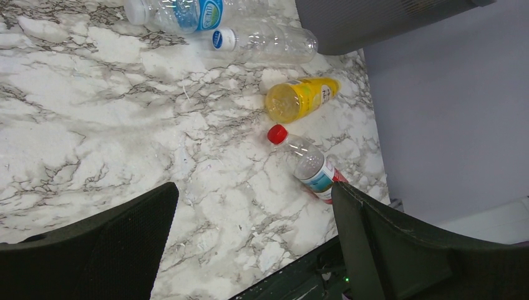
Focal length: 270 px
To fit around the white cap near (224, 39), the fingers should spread 3.5 cm.
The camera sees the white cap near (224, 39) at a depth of 38.7 cm.
